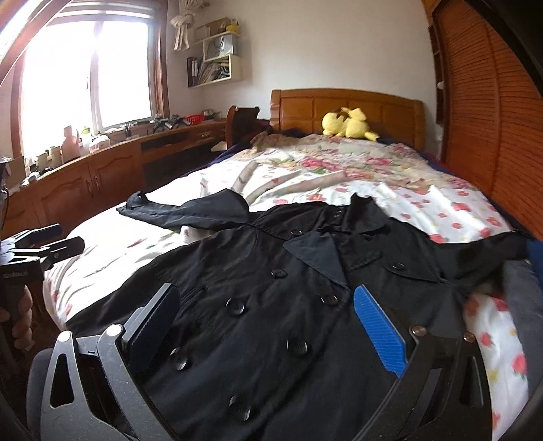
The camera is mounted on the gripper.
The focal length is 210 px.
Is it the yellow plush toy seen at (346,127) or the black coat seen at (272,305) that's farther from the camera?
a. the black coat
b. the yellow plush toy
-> b
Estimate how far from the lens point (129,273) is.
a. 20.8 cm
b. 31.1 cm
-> b
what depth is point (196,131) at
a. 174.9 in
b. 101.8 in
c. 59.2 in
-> c
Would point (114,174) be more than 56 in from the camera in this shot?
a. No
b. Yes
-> a
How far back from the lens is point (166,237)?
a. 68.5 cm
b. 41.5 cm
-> b
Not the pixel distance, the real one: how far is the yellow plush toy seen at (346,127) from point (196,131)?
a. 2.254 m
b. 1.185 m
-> b
